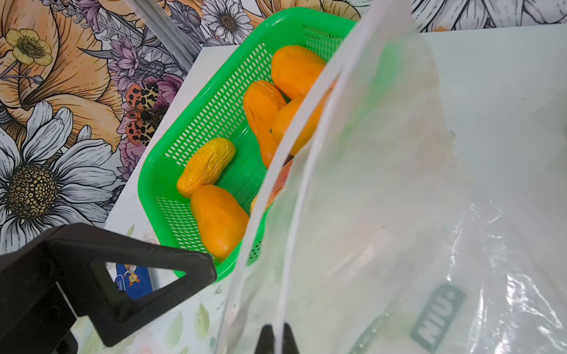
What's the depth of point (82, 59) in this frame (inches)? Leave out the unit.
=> 21.1
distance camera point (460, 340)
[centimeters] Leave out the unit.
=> 25.8
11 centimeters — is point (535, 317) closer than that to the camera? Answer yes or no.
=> no
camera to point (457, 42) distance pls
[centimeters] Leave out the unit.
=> 39.0
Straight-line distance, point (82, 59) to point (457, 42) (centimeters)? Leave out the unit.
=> 67.2
